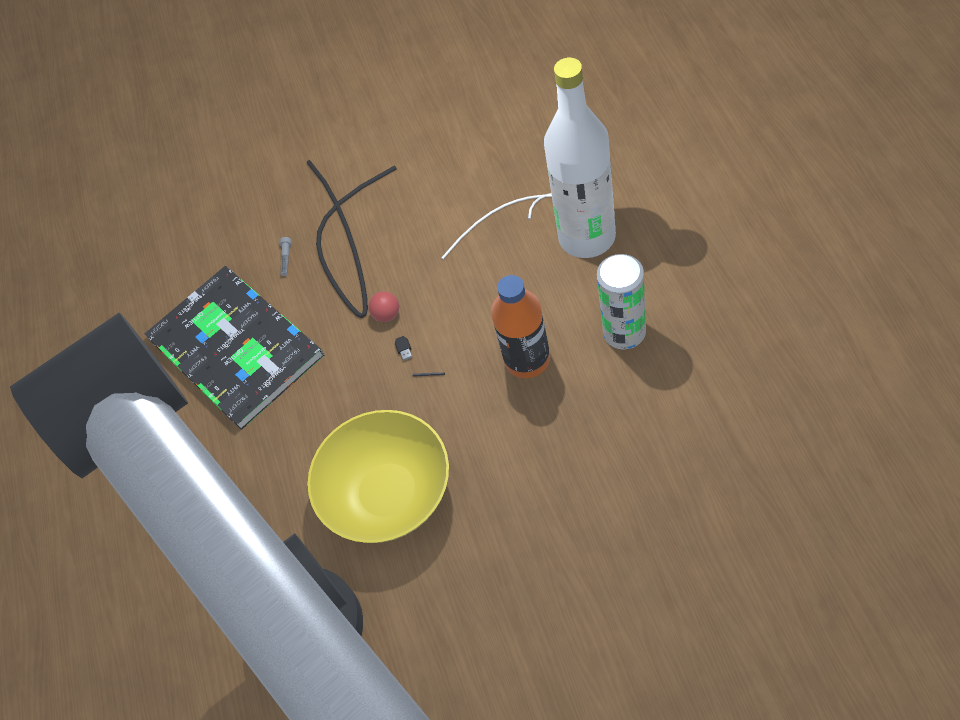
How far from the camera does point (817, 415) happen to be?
1.243m

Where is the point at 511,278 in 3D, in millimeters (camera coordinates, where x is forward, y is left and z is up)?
(1210, -35, 92)

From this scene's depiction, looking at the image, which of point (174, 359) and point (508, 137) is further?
point (508, 137)

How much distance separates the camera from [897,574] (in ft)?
3.733

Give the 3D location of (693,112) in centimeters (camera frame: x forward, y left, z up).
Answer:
(150.0, -29.7, 34.5)

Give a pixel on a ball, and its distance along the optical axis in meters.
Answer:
[383,306], 1.370 meters

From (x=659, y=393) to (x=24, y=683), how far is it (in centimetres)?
80.6

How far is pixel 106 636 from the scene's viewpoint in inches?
48.83

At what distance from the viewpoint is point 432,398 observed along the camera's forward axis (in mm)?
1333

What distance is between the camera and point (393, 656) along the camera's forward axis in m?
1.177

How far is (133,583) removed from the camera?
126.9 cm

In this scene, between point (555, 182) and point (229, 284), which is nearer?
point (555, 182)

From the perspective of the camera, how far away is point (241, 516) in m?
0.785

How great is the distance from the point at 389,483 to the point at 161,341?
384 millimetres

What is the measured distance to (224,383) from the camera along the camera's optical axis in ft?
4.502

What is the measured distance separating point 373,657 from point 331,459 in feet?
1.817

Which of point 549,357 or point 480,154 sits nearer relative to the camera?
point 549,357

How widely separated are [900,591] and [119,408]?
0.805m
